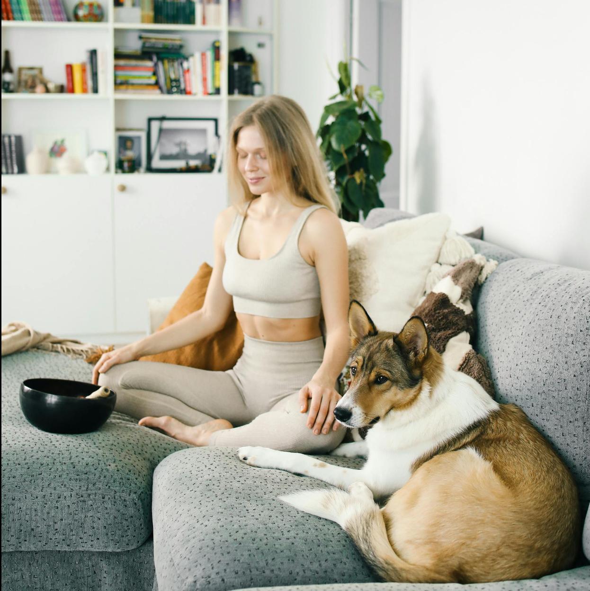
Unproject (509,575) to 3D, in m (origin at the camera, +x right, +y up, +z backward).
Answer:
(0.34, -0.44, -1.02)

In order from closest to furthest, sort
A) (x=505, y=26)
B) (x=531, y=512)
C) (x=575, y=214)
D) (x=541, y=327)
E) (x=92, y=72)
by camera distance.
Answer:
1. (x=531, y=512)
2. (x=541, y=327)
3. (x=575, y=214)
4. (x=505, y=26)
5. (x=92, y=72)

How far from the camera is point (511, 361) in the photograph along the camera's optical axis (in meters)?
1.36

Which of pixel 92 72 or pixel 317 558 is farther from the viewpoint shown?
pixel 92 72

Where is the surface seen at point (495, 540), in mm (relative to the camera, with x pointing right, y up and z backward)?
(320, -390, -1028)

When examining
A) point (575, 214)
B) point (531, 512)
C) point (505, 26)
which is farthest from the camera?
point (505, 26)

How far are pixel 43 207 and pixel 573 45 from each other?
3.62 m

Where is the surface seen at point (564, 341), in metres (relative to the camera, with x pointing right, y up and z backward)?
(0.49, -0.08, -1.19)

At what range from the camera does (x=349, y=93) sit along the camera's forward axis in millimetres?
3352

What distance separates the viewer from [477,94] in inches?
91.9

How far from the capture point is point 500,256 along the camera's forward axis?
176 centimetres

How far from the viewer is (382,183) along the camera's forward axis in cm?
461

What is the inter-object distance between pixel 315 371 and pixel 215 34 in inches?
138

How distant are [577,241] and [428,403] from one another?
701 mm

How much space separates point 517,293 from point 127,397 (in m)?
1.12

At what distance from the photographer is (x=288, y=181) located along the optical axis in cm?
193

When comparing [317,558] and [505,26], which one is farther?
[505,26]

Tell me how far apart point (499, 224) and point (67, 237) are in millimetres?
3165

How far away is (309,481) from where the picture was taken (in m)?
1.43

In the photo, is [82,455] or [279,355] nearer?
[82,455]

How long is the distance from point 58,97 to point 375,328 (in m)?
3.80

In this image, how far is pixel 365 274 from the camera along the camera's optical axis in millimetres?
1921

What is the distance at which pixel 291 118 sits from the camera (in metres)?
1.91
